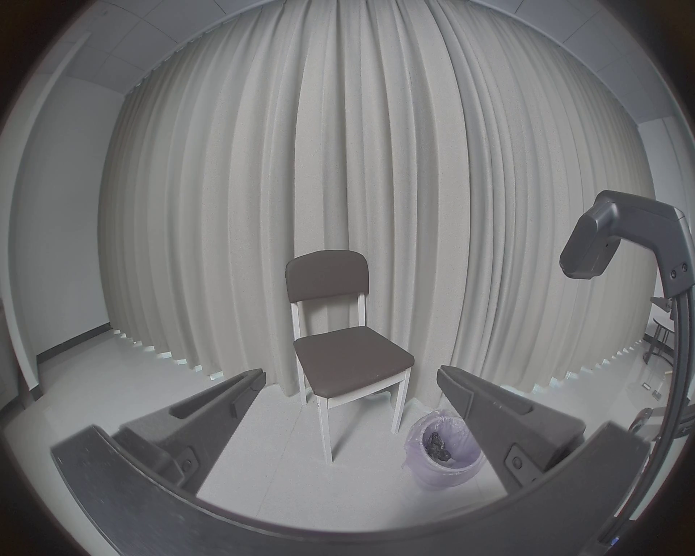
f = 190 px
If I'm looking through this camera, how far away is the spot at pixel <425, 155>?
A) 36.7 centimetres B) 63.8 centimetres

B)

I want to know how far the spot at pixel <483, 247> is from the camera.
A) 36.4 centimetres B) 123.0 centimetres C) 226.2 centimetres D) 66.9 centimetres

D)

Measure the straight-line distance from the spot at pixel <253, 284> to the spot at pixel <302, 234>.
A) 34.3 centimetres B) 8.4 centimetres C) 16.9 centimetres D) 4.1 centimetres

A)

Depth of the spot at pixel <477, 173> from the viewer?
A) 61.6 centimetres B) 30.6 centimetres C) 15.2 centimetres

A)

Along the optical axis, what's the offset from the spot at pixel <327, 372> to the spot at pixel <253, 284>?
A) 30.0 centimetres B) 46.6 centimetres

A)

